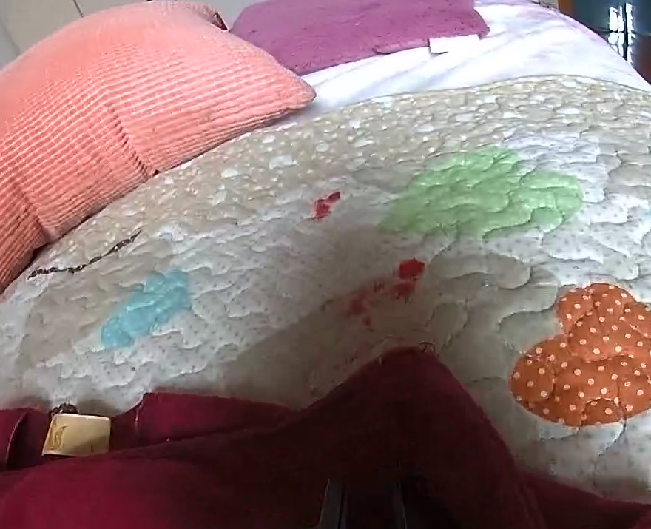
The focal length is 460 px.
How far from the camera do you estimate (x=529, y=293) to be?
15.4 centimetres

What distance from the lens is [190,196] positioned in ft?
1.028

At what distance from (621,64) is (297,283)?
40.7cm

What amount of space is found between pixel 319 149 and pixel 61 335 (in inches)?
7.95

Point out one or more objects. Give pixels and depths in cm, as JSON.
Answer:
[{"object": "purple cloth", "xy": [361, 22], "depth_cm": 49.3}, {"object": "garment", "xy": [102, 521], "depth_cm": 11.5}, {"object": "beige neck label", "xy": [76, 436], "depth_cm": 17.1}]

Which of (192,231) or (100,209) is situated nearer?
(192,231)

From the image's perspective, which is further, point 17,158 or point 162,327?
point 17,158

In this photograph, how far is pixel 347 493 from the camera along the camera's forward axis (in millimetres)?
99

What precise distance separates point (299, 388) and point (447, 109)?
227 mm

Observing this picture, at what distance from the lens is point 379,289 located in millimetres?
181

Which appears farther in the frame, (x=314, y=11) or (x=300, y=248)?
(x=314, y=11)

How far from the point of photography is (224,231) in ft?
0.857

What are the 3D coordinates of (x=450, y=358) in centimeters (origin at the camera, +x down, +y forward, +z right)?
(3.0, 14.5, 4.1)

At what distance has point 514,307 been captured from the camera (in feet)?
0.498

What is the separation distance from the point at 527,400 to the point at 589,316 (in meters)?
0.041

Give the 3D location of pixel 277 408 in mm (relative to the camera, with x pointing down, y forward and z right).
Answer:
(48, 149, -17)

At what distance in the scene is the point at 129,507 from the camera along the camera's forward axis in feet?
0.388

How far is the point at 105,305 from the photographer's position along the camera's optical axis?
0.820 ft
